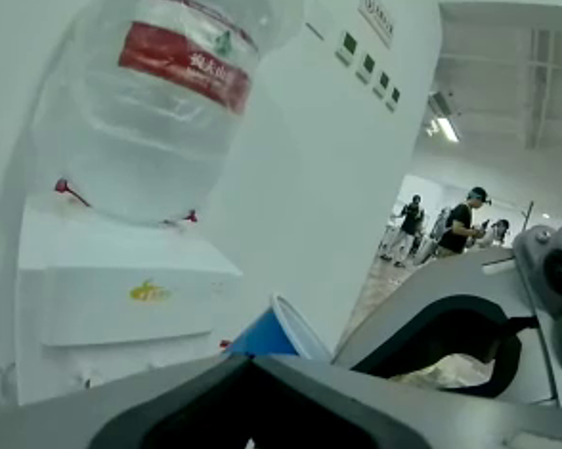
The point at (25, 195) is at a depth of 374 millimetres.
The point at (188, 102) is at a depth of 297 millimetres.
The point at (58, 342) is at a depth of 248 millimetres.
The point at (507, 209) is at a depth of 5069 millimetres.
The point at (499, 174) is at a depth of 5182 millimetres.
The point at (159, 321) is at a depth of 335 millimetres.
